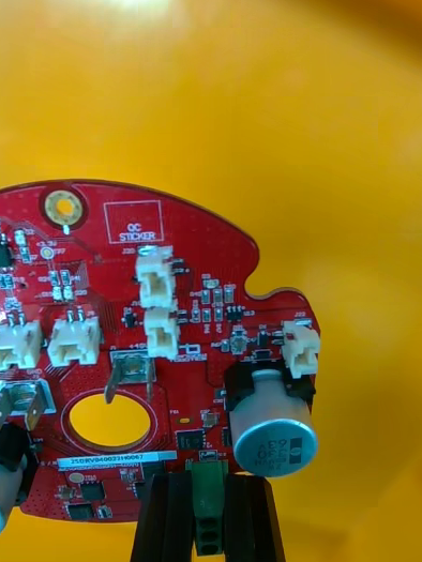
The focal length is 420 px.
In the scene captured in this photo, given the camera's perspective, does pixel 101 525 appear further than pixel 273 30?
Yes

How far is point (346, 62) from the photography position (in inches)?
5.04

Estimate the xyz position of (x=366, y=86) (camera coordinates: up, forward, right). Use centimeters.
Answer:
(6.0, 13.1, 4.8)

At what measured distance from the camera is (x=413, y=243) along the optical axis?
154 millimetres

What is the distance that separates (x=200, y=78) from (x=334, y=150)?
4.9 cm

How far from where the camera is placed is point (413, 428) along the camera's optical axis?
7.60 inches

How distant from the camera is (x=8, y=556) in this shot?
20.9 cm

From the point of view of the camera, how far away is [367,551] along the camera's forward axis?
0.216 metres

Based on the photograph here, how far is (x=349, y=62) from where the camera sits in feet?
0.420

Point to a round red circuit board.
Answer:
[127,302]

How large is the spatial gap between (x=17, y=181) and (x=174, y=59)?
0.217 ft

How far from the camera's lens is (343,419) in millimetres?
191

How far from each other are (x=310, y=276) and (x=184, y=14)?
0.314 ft

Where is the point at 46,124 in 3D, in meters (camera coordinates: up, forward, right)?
(0.050, 0.137, -0.053)

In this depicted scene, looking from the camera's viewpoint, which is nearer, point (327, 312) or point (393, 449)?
point (327, 312)

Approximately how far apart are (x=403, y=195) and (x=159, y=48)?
0.306 feet

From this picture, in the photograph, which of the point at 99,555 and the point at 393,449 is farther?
the point at 99,555

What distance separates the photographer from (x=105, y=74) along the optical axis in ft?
0.427
